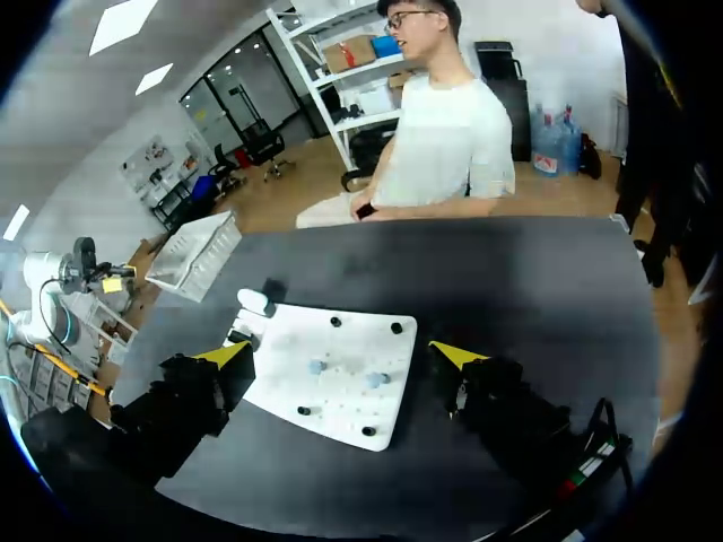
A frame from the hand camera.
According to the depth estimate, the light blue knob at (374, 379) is 23.4 centimetres from the camera.
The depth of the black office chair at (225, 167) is 369.6 centimetres.
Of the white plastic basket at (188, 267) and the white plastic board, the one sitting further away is the white plastic basket.
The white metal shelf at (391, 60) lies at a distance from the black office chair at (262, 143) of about 223.8 centimetres.
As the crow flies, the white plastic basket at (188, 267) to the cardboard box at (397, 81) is 153.7 centimetres.
